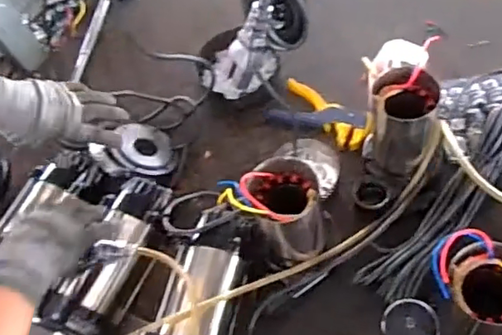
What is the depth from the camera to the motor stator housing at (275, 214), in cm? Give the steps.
Edges: (254, 169), (317, 256)
Physical size across the line of sight ≈ 14.1 cm
Size in pixels = √((317 − 254)² + (256 − 169)²) = 107 px
Focal length ≈ 560 px
Depth = focal length × physical size / size in pixels = 560 × 14.1 / 107 = 73.8 cm
